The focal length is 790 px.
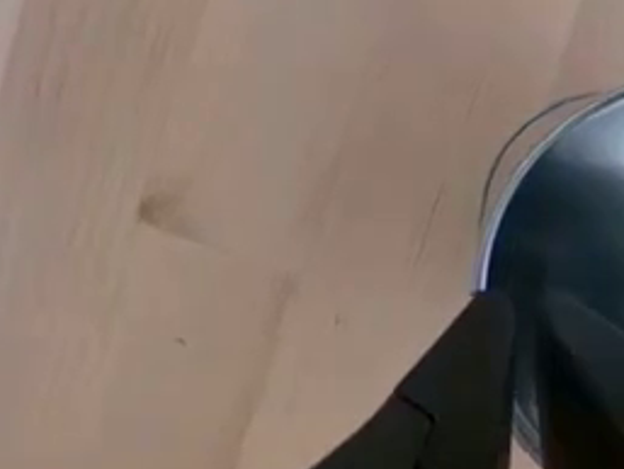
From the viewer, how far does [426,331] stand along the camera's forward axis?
0.706ft

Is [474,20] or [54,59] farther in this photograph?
[54,59]

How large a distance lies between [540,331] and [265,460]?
156 millimetres

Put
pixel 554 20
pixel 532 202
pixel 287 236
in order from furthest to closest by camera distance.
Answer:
pixel 287 236, pixel 554 20, pixel 532 202

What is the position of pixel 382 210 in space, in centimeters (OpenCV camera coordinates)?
(1.9, -0.7, 21.2)

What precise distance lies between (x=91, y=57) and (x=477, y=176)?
109 millimetres

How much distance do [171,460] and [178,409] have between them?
0.050 ft

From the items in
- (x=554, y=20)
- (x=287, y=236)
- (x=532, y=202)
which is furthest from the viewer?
(x=287, y=236)

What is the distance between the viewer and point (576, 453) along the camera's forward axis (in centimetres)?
7.5

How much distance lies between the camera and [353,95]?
0.686 ft

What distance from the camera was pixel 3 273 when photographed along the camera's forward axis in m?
0.238

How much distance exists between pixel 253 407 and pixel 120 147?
0.263ft

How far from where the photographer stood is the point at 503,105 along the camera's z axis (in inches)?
7.91

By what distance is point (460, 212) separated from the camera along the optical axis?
20.8cm

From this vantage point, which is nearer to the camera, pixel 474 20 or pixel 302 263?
pixel 474 20

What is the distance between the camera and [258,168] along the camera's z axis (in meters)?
0.218

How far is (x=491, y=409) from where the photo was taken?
0.223 feet

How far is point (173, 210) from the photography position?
22.5 cm

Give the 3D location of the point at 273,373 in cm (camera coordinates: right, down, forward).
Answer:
(-1.0, 3.8, 22.6)

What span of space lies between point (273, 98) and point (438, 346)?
142 mm

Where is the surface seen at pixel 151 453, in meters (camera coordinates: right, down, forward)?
(-0.044, 0.061, 0.237)

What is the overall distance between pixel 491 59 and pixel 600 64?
28 mm
